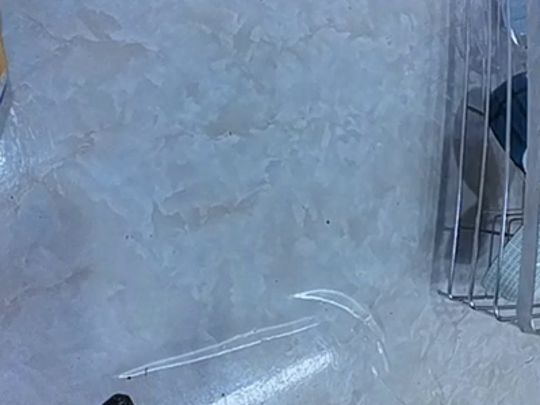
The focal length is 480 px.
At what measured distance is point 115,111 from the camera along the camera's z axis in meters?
0.268

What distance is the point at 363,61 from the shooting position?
0.365m

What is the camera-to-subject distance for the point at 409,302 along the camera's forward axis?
1.285 feet

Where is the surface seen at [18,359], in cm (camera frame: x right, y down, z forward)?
(-14.4, 8.8, 23.7)

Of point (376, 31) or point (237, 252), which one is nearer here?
point (237, 252)

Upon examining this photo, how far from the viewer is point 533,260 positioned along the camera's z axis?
0.302m

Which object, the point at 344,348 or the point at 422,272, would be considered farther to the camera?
the point at 422,272

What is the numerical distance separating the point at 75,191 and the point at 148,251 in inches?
2.19

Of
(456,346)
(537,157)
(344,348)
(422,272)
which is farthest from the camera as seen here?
(456,346)

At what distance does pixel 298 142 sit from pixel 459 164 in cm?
18.5

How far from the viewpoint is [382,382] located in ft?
1.233

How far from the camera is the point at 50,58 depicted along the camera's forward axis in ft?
0.810

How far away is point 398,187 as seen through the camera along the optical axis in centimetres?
38.5

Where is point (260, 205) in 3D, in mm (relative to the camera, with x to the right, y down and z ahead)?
(-6, 2, 319)

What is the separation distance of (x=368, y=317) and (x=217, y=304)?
13.2 cm

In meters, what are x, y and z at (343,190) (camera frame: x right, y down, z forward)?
(0.054, -0.009, 0.354)

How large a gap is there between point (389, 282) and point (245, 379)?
0.144m

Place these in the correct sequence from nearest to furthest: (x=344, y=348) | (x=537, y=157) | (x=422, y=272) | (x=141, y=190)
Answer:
(x=141, y=190)
(x=537, y=157)
(x=344, y=348)
(x=422, y=272)

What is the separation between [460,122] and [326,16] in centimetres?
17.6

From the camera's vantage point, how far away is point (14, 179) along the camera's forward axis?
23.9cm

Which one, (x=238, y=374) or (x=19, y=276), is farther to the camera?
(x=238, y=374)

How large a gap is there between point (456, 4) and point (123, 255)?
0.393 metres

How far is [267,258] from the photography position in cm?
32.1
